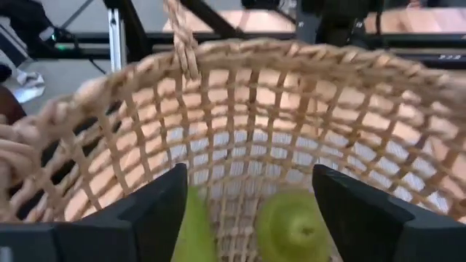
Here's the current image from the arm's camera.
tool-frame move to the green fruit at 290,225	Right by 4.1 centimetres; down by 9.4 centimetres; forward by 7.1 centimetres.
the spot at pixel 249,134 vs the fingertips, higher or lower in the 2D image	Higher.
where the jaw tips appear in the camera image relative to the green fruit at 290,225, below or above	Above.
